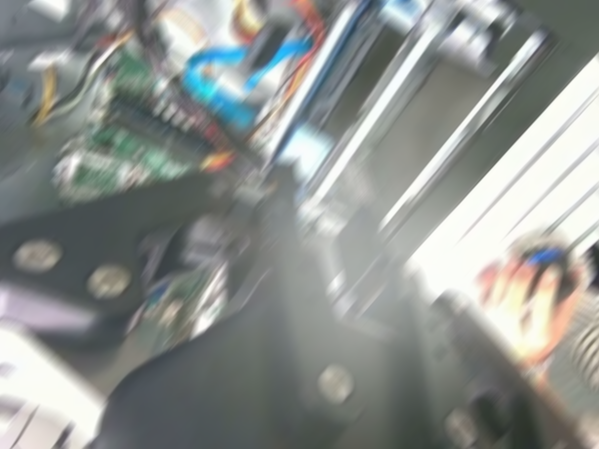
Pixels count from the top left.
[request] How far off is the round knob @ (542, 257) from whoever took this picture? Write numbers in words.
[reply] Forty centimetres.
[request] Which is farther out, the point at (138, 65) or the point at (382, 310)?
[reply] The point at (138, 65).
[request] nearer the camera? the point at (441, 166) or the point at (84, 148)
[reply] The point at (441, 166).
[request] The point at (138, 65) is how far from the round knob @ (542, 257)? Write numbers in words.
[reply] Forty-five centimetres.
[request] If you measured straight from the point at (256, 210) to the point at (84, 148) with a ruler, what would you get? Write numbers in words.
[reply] Thirty-one centimetres.
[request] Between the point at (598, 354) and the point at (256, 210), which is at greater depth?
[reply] The point at (598, 354).
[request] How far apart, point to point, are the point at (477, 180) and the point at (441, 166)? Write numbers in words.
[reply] Two centimetres.
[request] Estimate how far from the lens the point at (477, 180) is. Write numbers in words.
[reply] Twenty centimetres.
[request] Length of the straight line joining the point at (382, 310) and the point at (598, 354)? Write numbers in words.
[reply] Seventy-three centimetres.
